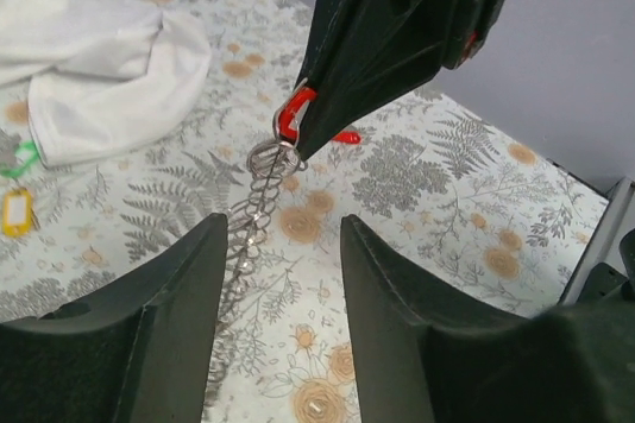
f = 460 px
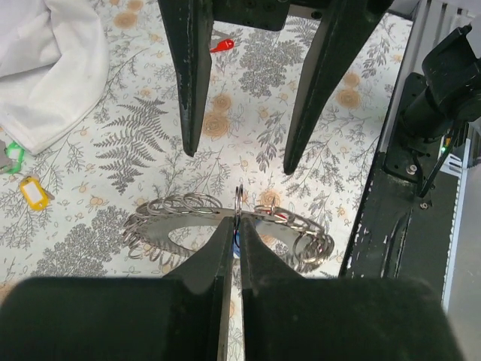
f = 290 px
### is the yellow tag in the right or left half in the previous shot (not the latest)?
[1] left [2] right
[1] left

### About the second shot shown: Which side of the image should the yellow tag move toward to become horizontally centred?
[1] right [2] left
[1] right

